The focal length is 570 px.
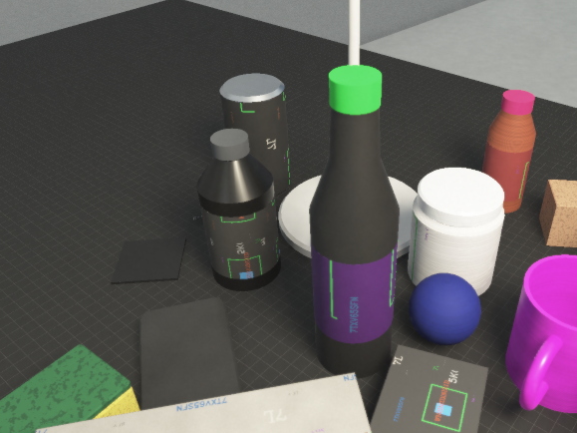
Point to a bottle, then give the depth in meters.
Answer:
[511, 147], 0.540 meters

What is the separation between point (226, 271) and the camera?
20.04 inches

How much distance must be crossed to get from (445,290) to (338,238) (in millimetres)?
118

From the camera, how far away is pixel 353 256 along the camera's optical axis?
0.361 meters

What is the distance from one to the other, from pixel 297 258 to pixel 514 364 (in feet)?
0.728

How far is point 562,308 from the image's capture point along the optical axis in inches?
17.07

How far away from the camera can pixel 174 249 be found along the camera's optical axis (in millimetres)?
569

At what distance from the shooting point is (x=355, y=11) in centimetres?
46.2

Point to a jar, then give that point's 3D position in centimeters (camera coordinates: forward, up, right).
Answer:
(456, 226), at (44.1, -0.8, 13.3)

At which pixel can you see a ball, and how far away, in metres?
[444, 308], 0.418 metres

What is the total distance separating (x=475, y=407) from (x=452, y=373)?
0.098 ft

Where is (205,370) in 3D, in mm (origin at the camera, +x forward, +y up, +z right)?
(441, -116, -62)

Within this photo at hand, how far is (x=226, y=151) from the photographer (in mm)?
453

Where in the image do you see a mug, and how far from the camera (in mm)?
(575, 349), 357 mm

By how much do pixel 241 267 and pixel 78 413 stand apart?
6.79 inches

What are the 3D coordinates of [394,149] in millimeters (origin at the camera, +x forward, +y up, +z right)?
(707, 84, 133)

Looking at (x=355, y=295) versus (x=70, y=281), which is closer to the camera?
(x=355, y=295)

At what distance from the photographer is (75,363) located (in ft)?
1.367

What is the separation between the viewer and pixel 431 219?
453 mm
